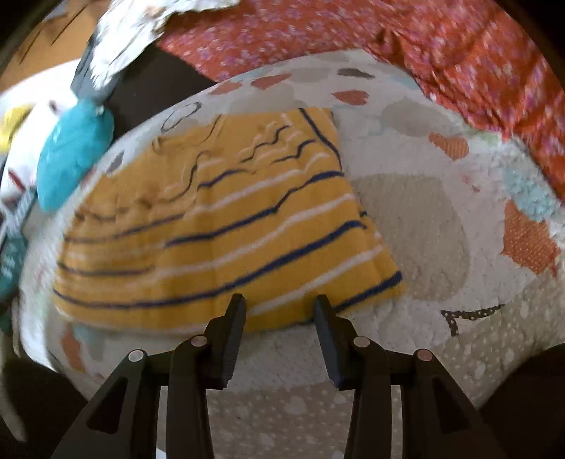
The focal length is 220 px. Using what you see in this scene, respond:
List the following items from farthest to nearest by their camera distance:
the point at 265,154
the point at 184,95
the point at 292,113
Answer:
the point at 184,95 > the point at 292,113 > the point at 265,154

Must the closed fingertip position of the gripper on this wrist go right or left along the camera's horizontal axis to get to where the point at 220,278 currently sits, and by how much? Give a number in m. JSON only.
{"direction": "left", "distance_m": 0.039}

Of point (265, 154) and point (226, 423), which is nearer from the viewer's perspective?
point (226, 423)

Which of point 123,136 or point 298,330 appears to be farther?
point 123,136

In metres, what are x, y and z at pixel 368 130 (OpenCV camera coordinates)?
(0.108, -0.136, 0.221)

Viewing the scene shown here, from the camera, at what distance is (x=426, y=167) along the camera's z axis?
17.1cm

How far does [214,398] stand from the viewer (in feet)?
0.40

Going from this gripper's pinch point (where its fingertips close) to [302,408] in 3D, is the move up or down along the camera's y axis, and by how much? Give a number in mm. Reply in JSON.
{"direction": "down", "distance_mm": 69}

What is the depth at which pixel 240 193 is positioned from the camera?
15.0 cm

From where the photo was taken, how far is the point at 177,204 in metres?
0.18

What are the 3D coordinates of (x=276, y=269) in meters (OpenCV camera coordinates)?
(-0.001, 0.015, 0.128)

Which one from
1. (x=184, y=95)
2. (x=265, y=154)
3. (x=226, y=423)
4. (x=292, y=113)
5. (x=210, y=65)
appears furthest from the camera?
(x=184, y=95)

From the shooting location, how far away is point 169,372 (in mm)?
60

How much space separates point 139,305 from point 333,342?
0.14m

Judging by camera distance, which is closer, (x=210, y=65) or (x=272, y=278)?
(x=272, y=278)

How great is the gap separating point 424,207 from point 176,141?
0.33m

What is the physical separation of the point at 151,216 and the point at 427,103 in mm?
409

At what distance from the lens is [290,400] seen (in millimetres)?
112

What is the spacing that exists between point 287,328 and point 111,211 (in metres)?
0.25

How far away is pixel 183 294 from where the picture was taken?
0.436ft

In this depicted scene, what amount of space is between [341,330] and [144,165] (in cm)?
32.9

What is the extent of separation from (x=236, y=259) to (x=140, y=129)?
56.3 centimetres

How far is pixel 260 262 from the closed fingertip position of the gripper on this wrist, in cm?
2.8

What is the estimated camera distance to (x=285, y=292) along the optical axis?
12.3 centimetres

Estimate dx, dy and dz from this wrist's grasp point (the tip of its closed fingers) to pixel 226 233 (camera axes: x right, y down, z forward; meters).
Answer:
(-0.038, -0.043, 0.018)

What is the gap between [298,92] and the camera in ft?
0.99

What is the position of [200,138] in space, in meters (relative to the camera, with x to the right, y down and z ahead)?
(-0.108, -0.142, 0.258)
